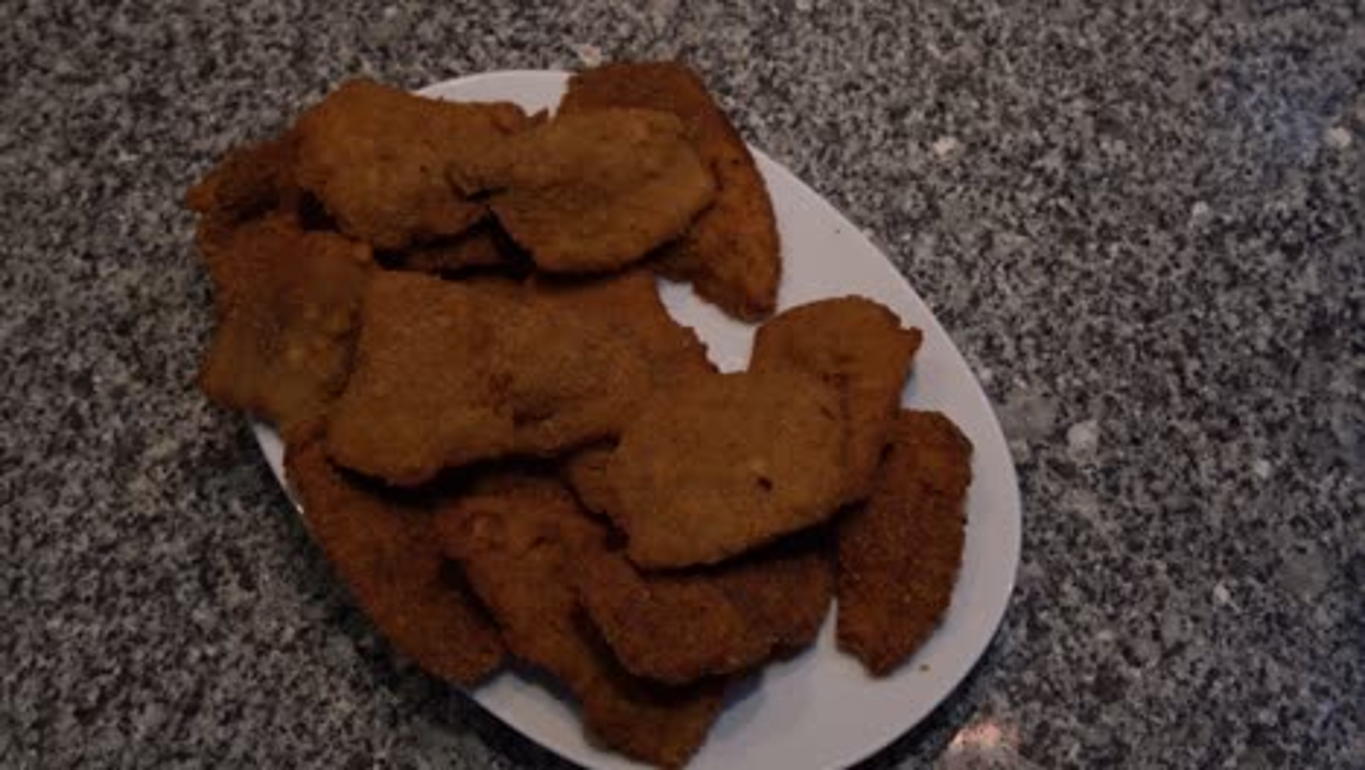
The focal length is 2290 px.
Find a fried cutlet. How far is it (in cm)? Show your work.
Pixel: (476, 377)
Edges: (342, 395), (646, 366)
Size in the image = √((646 - 342)² + (395 - 366)²) = 305 px
Physical size ≈ 11.5 cm
Distance = focal length · physical size / size in the image = 2290 · 11.5 / 305 = 86.3 cm
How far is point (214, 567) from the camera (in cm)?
96.2
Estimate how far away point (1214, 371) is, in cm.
102.7
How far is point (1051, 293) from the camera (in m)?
1.04
